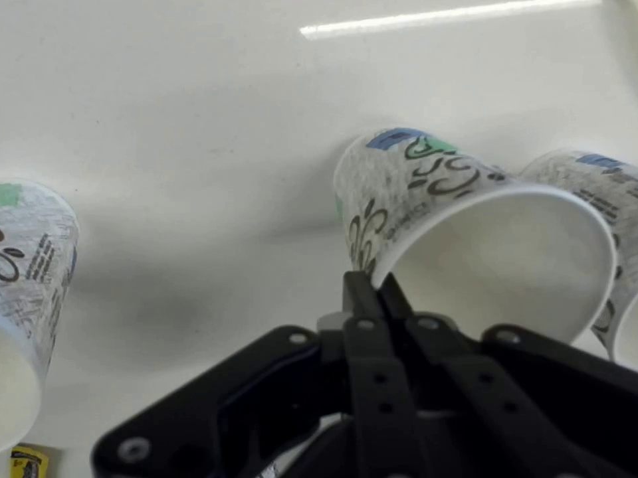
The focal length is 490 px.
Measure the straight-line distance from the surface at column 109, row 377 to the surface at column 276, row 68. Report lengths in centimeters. 22.8 cm.
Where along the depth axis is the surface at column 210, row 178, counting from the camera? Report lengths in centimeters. 26.1 cm.
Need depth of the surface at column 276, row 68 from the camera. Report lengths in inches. 9.4 in.
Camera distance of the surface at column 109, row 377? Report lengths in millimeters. 318 mm.
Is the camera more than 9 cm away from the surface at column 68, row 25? Yes.
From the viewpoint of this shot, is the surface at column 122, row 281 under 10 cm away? No.
